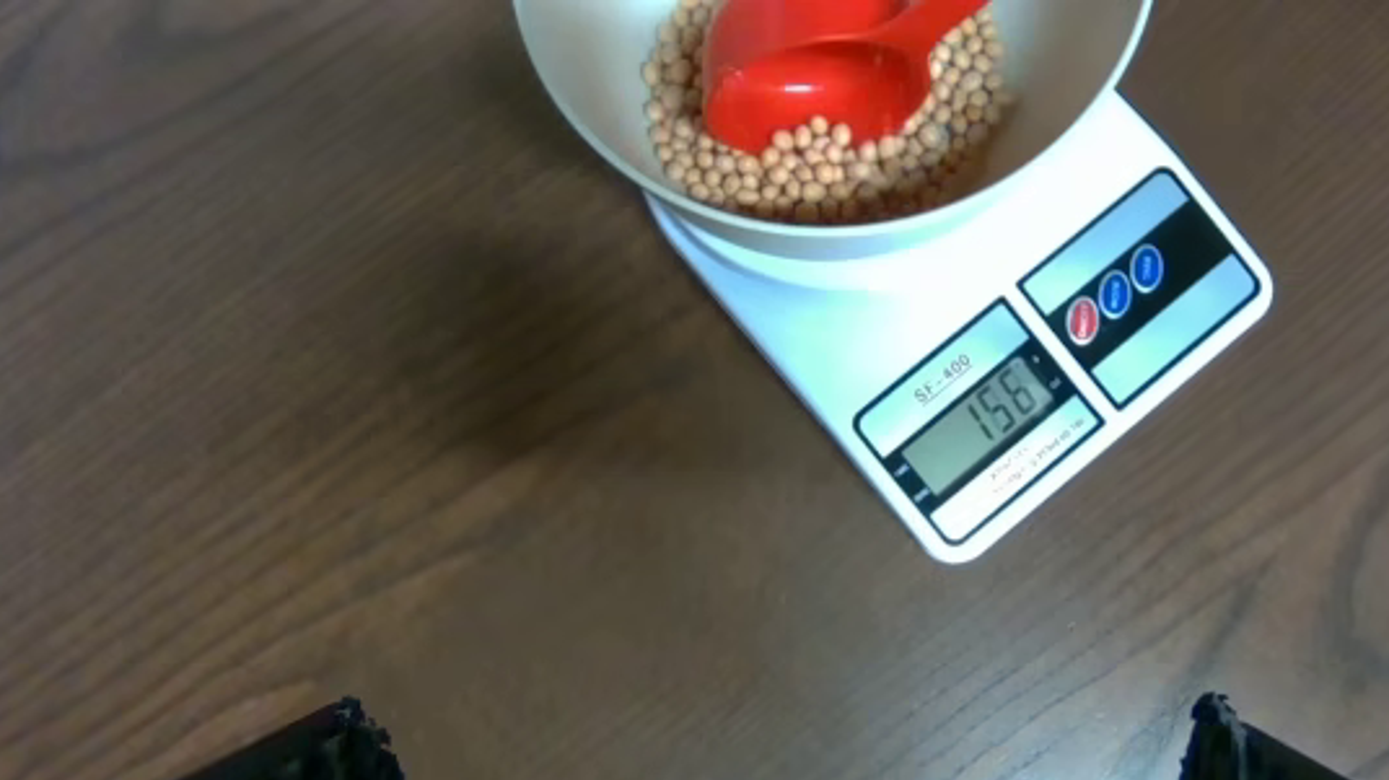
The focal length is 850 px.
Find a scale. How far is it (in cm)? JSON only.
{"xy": [978, 351], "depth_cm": 28.6}
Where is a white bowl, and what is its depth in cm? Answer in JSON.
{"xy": [610, 40], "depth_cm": 26.3}
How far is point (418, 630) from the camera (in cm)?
29.9
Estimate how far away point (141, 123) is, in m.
0.33
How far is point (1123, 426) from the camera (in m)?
0.29
